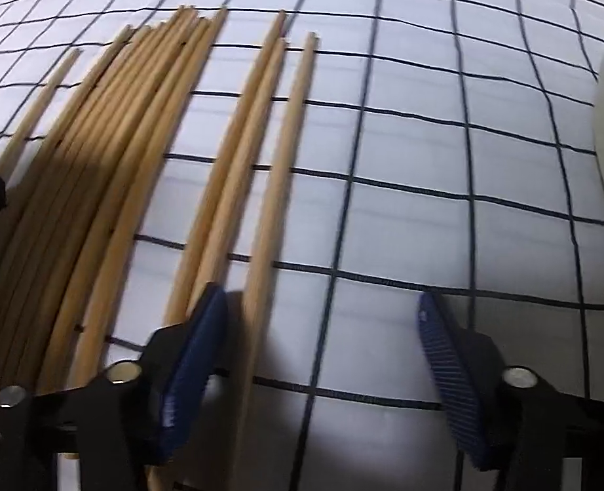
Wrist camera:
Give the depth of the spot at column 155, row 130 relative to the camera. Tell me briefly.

I'd estimate 16 cm.

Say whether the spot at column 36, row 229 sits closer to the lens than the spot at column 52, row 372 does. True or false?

false

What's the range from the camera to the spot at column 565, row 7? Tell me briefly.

The spot at column 565, row 7 sits about 20 cm away.

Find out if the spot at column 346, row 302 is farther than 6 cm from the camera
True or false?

true

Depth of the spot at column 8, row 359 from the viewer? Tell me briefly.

That's 11 cm.

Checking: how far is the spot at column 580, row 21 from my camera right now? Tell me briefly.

It's 20 cm away.

